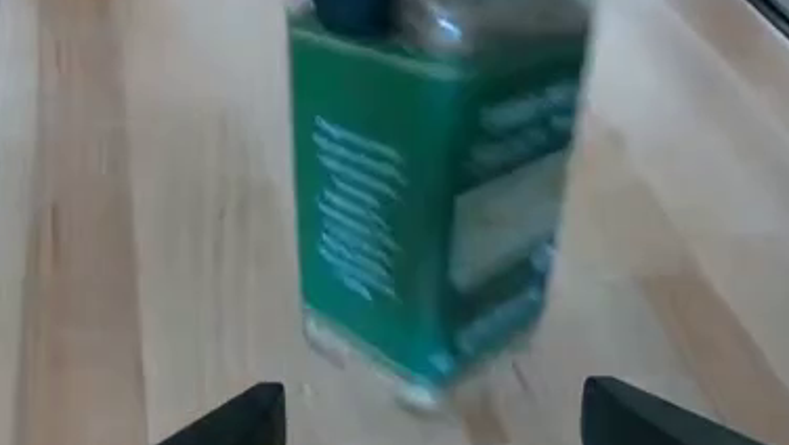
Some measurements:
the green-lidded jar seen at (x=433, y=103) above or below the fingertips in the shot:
above
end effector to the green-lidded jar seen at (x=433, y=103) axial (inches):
0.3
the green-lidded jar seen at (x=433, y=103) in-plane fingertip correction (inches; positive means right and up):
[+0.0, +1.8]
